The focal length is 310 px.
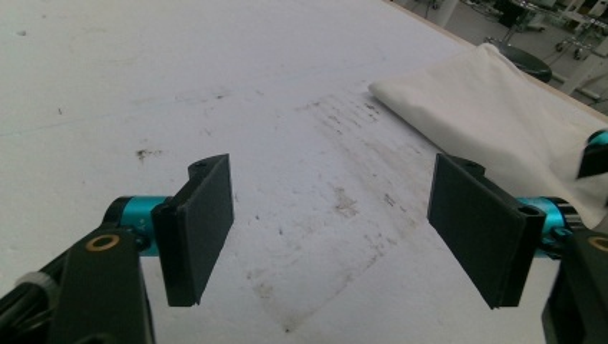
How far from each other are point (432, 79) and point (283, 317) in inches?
10.79

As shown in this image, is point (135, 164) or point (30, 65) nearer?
point (135, 164)

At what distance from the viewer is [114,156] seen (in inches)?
6.52

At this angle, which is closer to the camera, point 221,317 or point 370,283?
point 221,317

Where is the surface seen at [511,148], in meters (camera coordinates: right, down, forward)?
(0.157, -0.018, 0.234)

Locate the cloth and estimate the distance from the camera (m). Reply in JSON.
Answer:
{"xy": [495, 113], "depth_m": 0.290}

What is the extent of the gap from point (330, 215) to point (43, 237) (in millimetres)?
131

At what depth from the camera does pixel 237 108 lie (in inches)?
8.76

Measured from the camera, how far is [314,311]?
133mm

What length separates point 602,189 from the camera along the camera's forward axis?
23.4cm

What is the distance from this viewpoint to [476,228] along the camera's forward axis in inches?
3.30

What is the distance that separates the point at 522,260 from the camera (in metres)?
0.071

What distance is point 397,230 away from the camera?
17.7cm

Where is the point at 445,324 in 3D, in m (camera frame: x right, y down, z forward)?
(0.066, 0.071, 0.144)

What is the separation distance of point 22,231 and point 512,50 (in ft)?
5.946

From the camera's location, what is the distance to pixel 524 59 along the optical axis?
54.16 inches

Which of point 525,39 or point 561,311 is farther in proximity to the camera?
point 525,39

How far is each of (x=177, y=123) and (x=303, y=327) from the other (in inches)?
5.56
